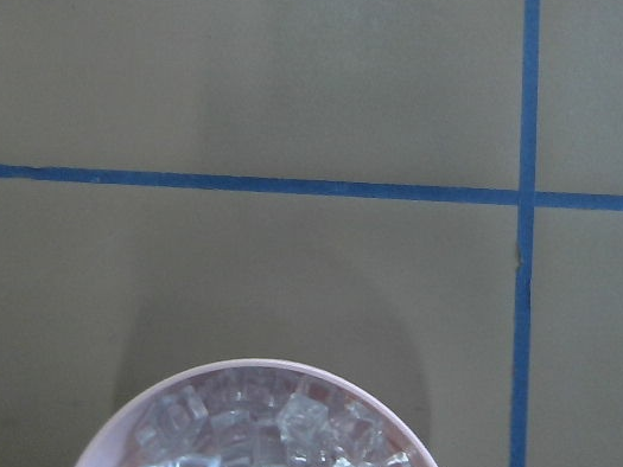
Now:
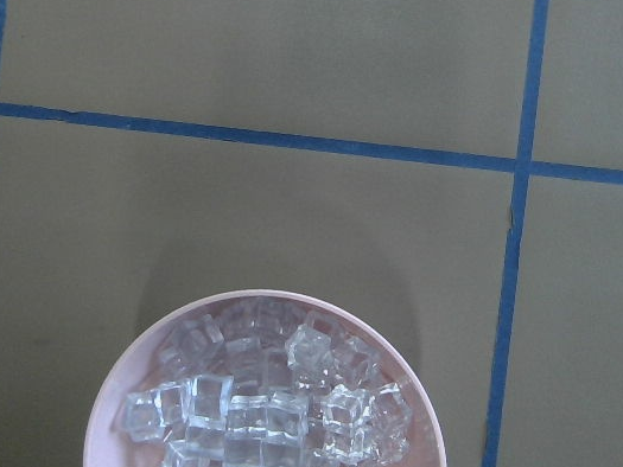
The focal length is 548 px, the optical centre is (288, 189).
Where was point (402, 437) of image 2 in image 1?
out of view
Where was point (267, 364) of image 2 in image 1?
[259, 439]
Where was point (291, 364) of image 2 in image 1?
[284, 439]
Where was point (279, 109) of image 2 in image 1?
[259, 152]
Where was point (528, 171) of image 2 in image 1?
[533, 202]
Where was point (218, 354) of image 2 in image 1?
[203, 431]
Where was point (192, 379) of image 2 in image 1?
[174, 463]
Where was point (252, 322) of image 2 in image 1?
[238, 394]
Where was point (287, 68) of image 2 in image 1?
[266, 107]
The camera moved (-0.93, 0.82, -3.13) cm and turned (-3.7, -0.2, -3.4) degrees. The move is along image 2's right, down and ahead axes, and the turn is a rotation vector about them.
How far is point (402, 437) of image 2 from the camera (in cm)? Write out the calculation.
Match in image 1: out of view, so can't triangulate
Depth ≈ 33.6 cm
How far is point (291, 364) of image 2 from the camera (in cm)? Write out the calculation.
Match in image 1: (284, 439)
Lens distortion: small
With the camera's turn undone = (284, 439) rotated by (3.7, 0.2, 3.4) degrees = (273, 397)
Disparity in y = 397 - 364 = 33 px
Pixels from centre = 397 - 189 = 208 px
Depth = (focal length · move down - pixels from centre · move ahead) / disparity = (548 · 0.82 - 208 · (-3.13)) / 33 = (449.36 - (-651.04)) / 33 = 1100.4 / 33 = 33.3 cm
